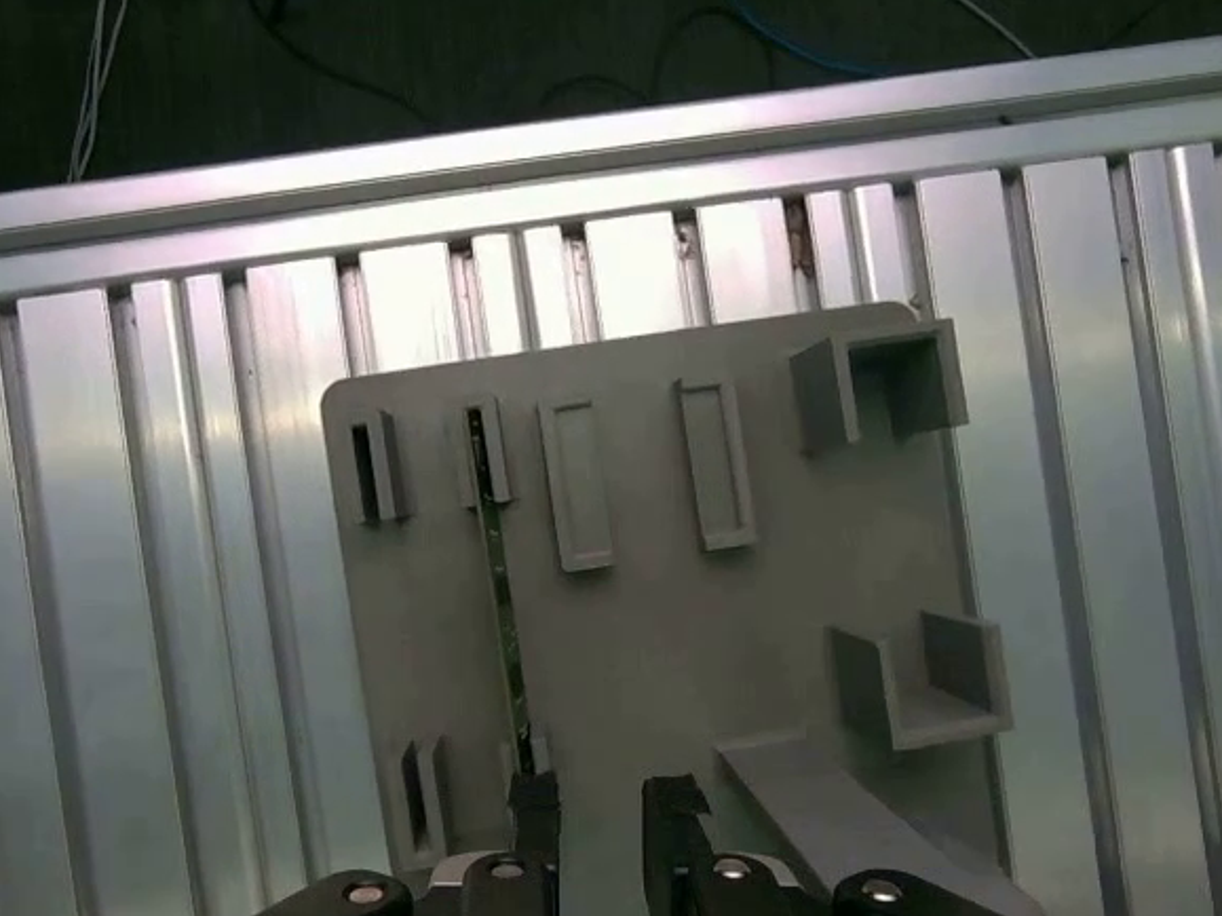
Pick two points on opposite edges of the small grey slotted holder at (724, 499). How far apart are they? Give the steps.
Physical size ≈ 20.6 cm
Edge pixels: (367, 691), (966, 604)
Size in the image = sqrt((966 - 367)^2 + (691 - 604)^2) = 605 px
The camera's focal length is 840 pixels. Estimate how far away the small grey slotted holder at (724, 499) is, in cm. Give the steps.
Depth = focal length * physical size / size in the image = 840 * 20.6 / 605 = 28.6 cm
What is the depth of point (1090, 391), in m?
0.293
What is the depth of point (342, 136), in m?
1.101
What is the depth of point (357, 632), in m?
0.279
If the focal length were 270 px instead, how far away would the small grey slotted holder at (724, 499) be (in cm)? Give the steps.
Depth = focal length * physical size / size in the image = 270 * 20.6 / 605 = 9.2 cm
